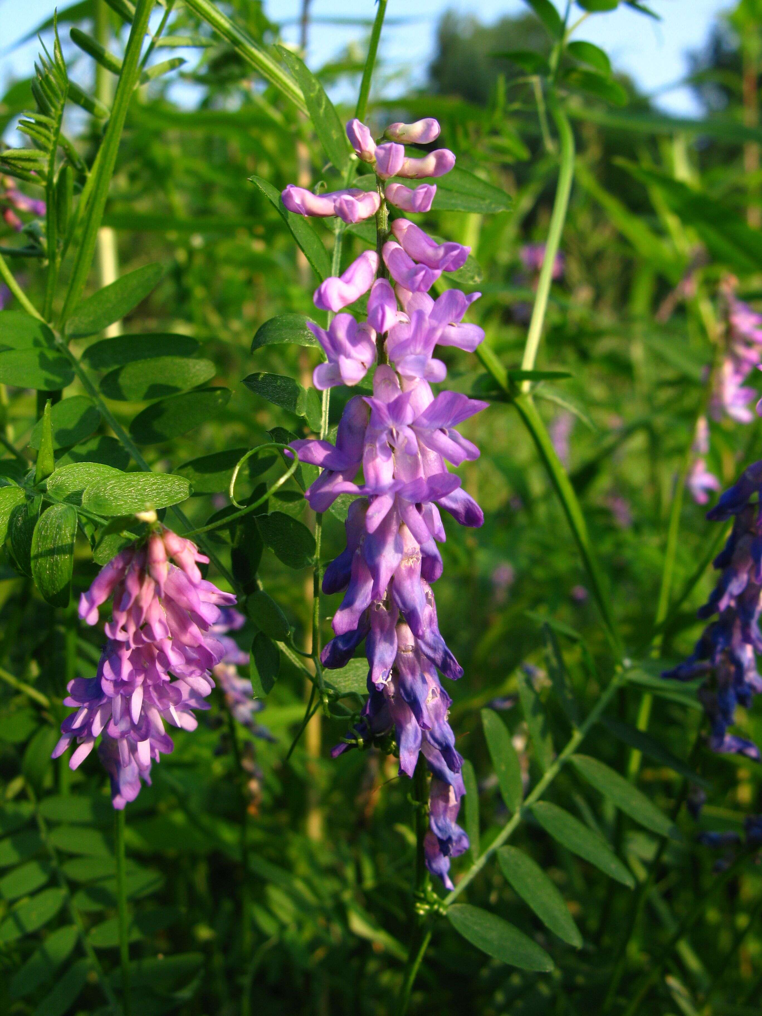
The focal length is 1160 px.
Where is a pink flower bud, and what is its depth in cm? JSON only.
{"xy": [331, 203], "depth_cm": 12.5}
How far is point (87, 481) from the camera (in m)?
0.136
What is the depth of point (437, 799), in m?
0.145
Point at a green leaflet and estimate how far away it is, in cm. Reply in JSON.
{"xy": [320, 112], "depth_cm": 15.0}
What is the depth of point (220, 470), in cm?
15.3
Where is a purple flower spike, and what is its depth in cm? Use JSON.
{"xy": [390, 478], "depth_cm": 12.3}
